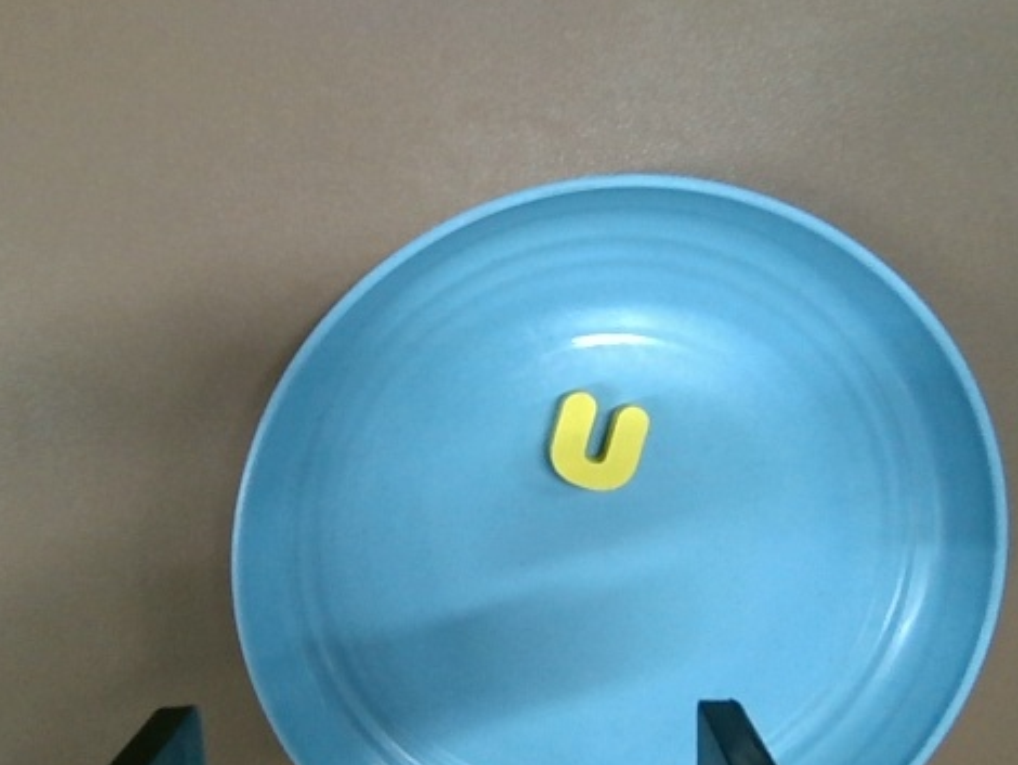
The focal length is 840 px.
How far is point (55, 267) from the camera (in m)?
0.215
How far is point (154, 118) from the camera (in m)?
0.210
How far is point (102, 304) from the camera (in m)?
0.217
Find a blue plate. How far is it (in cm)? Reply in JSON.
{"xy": [486, 642], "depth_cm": 23.3}
